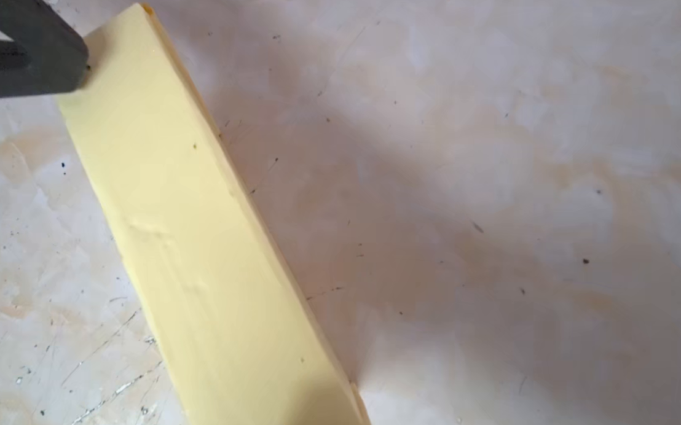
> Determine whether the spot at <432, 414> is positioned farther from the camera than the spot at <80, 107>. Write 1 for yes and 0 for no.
1
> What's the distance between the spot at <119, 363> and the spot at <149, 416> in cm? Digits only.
3.1
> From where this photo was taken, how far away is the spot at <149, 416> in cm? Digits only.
19.8
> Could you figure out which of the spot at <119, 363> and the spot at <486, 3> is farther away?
spot at <486, 3>
